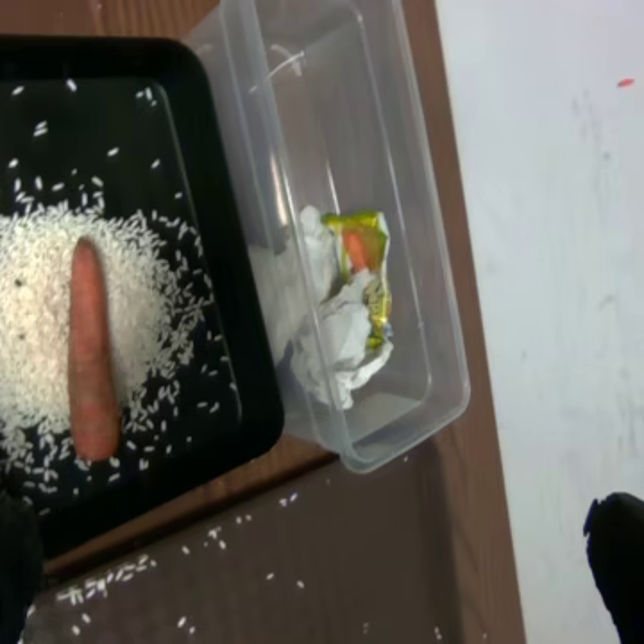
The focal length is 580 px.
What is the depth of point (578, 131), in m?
0.49
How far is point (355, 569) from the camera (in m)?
0.49
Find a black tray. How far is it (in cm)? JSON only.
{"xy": [140, 106], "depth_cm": 37.6}
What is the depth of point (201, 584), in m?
0.40
